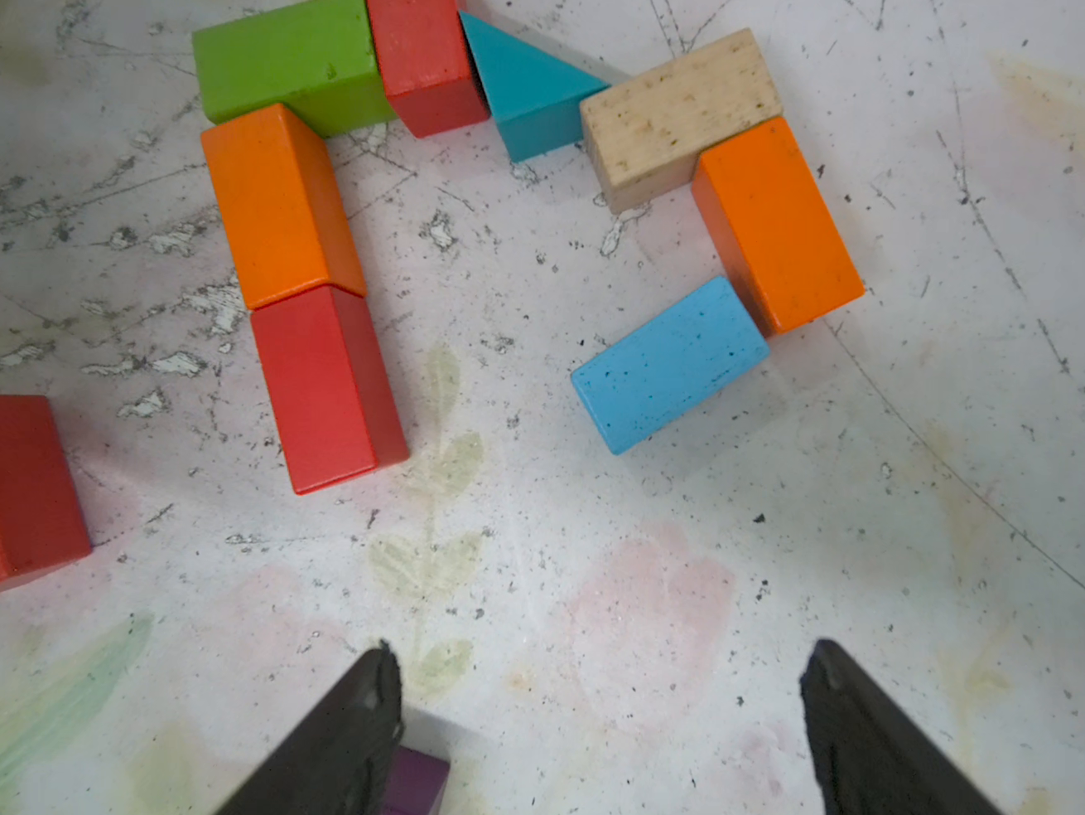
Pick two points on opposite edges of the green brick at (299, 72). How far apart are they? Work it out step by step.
Physical span ≈ 6.0 cm
Edge pixels: (202, 98), (374, 54)
Span in the image = √((374 − 202)² + (98 − 54)²) = 178 px
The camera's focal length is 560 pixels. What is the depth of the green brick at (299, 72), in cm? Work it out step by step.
Distance from the camera = focal length × physical span / span in the image = 560 × 6.0 / 178 = 18.9 cm
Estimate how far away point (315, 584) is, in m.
0.203
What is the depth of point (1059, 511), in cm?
19.4
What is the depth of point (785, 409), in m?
0.200
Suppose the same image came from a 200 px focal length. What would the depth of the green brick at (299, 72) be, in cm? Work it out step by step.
Distance from the camera = focal length × physical span / span in the image = 200 × 6.0 / 178 = 6.7 cm
